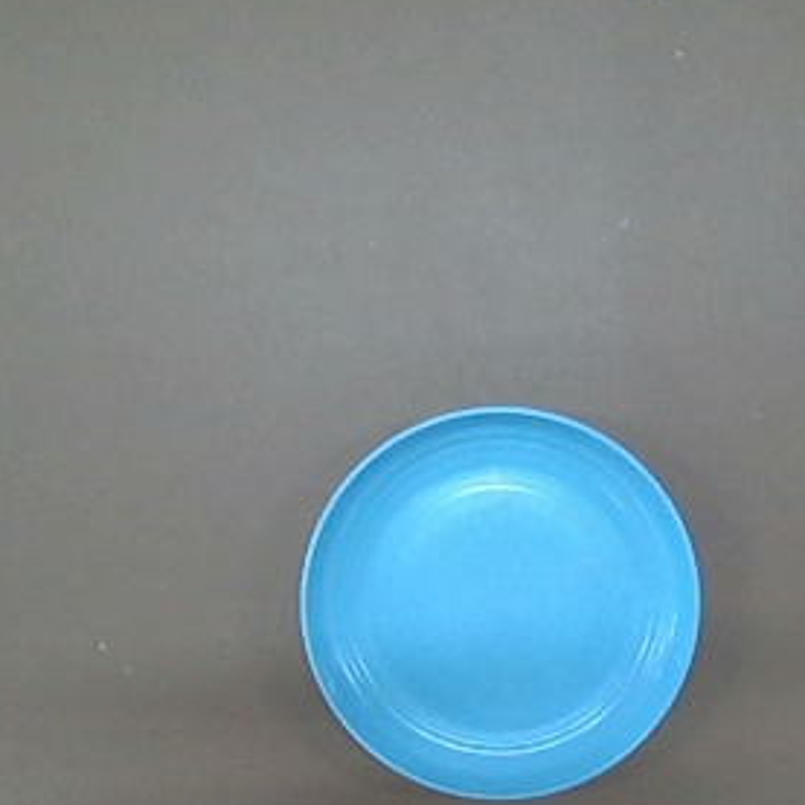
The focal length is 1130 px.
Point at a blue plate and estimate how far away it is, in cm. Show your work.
Position in the image: (501, 571)
Endpoints: (303, 603), (698, 603)
Span in pixels = 698 − 303 = 395 px
Physical span ≈ 19.5 cm
Distance = focal length × physical span / span in pixels = 1130 × 19.5 / 395 = 55.8 cm
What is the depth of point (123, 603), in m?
0.585
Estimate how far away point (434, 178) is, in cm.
55.7
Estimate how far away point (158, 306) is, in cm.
56.6
